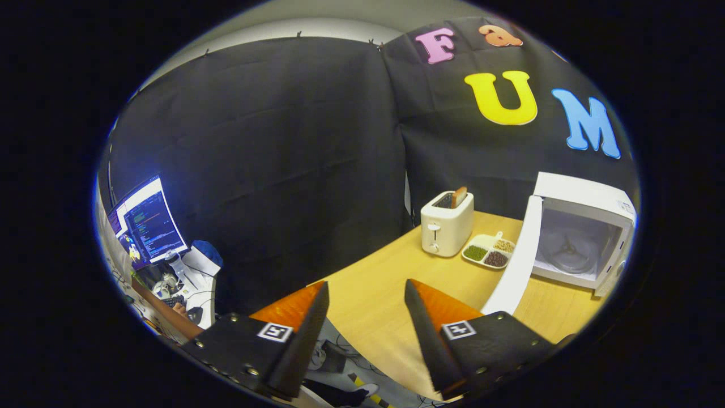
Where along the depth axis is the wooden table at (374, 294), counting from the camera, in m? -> 0.426
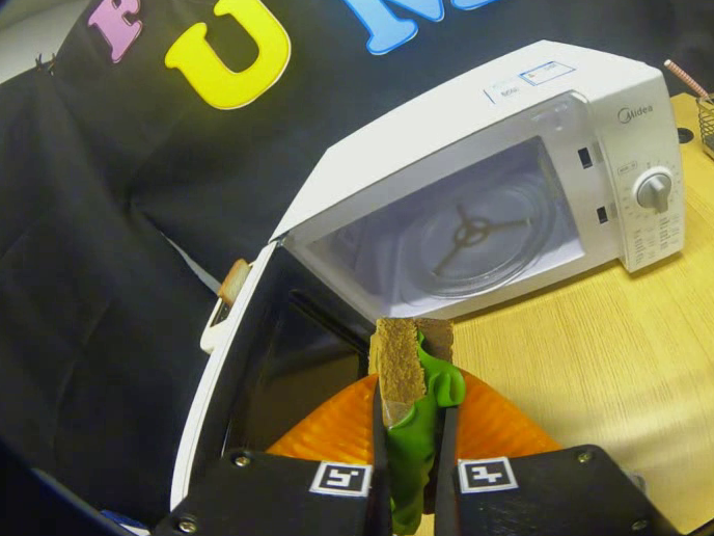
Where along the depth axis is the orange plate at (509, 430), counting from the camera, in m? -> 0.087
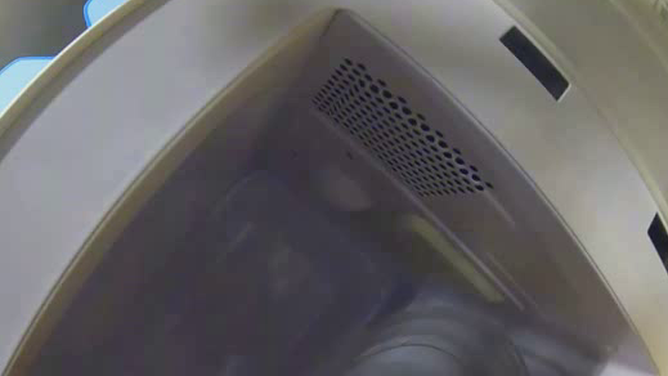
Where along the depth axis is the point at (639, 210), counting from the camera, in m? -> 0.098
